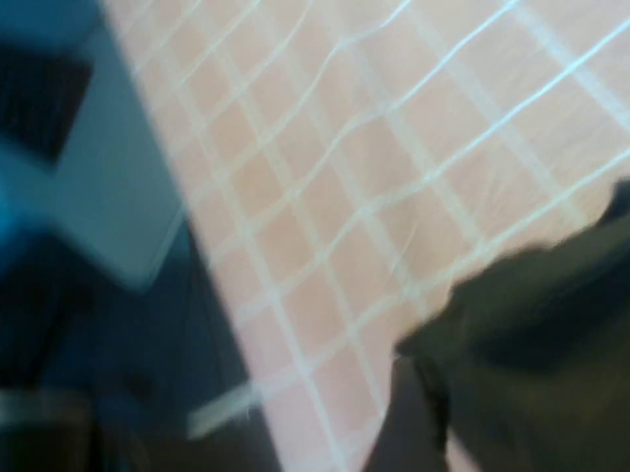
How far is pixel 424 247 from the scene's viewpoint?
283mm

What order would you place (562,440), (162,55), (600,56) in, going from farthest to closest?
1. (162,55)
2. (600,56)
3. (562,440)

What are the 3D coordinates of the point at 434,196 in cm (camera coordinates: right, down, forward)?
(5.8, -1.9, 28.6)

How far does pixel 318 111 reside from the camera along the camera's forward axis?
34.3 cm

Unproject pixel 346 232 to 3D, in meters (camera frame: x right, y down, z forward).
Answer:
(0.016, -0.002, 0.311)

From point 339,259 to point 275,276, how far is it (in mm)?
44

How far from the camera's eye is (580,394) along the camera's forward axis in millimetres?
204

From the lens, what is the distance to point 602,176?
0.793 ft

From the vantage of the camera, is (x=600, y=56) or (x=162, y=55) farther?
(x=162, y=55)

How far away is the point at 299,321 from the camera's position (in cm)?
31.6

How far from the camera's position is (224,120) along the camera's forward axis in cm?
39.0

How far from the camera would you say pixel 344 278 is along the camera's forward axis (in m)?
0.305

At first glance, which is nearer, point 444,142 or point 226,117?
point 444,142

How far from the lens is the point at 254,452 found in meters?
0.314

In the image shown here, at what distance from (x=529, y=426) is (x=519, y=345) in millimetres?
29

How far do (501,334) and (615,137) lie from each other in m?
0.098

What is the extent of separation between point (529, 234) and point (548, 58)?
0.269ft

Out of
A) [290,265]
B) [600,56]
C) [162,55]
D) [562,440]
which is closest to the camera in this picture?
[562,440]

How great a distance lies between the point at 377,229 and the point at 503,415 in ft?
0.380

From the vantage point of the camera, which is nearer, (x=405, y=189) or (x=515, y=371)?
(x=515, y=371)

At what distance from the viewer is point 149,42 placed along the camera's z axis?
46.1 centimetres

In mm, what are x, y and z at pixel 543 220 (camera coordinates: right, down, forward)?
(98, -7, 252)

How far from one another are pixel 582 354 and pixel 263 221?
0.641 feet
